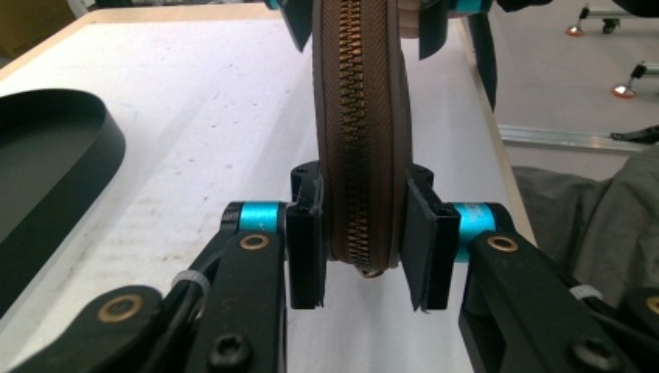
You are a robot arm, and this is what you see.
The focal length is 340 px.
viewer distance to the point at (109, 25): 0.466 meters
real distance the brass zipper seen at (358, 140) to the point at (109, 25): 0.536 meters
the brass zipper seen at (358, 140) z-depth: 0.087 meters
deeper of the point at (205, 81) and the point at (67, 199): the point at (205, 81)
